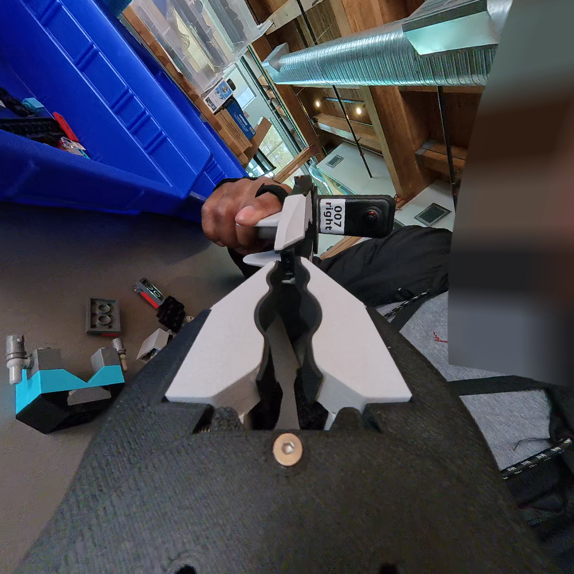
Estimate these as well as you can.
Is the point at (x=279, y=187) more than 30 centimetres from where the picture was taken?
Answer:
No.
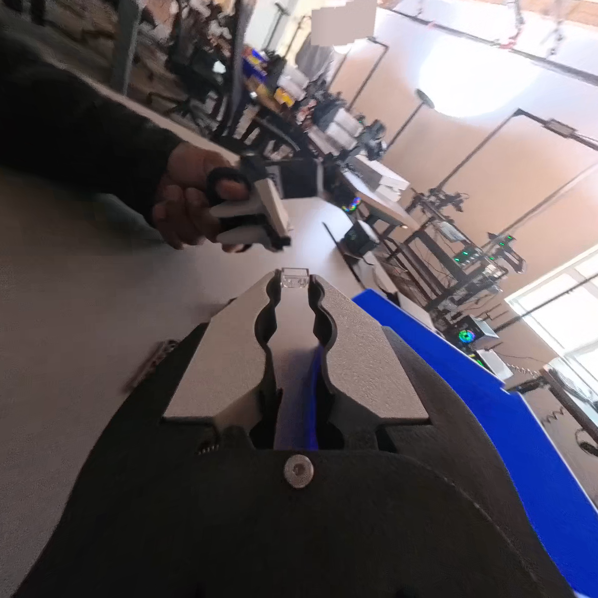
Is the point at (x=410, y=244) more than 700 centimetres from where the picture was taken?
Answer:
No.
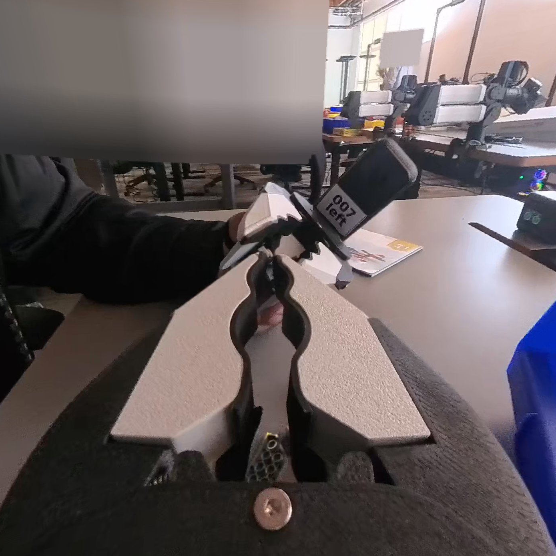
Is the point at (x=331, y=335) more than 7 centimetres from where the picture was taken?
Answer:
Yes.
